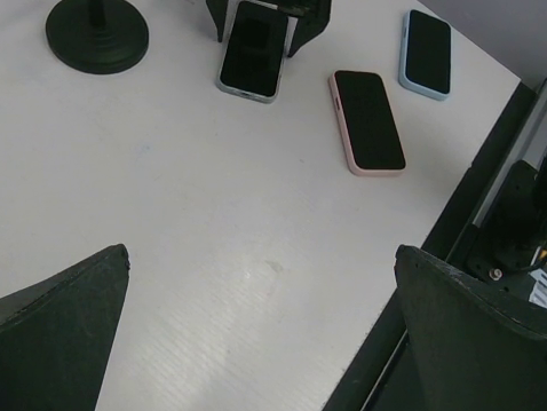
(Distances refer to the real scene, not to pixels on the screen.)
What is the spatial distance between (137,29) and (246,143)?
18.6 cm

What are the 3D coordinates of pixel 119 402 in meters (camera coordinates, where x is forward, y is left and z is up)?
(0.373, 0.129, -0.165)

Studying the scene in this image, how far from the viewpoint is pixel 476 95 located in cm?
64.4

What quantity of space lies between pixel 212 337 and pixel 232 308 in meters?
0.03

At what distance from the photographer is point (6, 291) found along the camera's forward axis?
1.256 feet

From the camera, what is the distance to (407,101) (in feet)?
1.98

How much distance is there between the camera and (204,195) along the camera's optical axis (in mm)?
469

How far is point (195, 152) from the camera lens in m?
0.49

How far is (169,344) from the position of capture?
402 mm

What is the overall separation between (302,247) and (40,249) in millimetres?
254

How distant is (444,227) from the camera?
0.54 meters

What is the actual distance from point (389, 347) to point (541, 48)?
53.9 cm

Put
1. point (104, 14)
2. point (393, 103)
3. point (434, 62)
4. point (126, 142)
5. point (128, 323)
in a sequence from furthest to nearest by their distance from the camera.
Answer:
point (434, 62)
point (393, 103)
point (104, 14)
point (126, 142)
point (128, 323)

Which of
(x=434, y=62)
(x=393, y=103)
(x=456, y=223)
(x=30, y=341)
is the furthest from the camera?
(x=434, y=62)

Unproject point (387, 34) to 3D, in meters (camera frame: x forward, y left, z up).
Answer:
(0.647, -0.164, 0.246)

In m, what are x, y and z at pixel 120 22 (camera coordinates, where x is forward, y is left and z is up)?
(0.512, 0.176, 0.211)

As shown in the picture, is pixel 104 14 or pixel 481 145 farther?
pixel 481 145

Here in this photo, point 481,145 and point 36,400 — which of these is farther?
point 481,145

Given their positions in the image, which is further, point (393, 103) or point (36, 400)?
point (393, 103)

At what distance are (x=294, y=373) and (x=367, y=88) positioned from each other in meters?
0.36

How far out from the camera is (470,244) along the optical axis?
1.736 ft

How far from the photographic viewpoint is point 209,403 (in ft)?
1.28

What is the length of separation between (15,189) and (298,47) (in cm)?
35.0
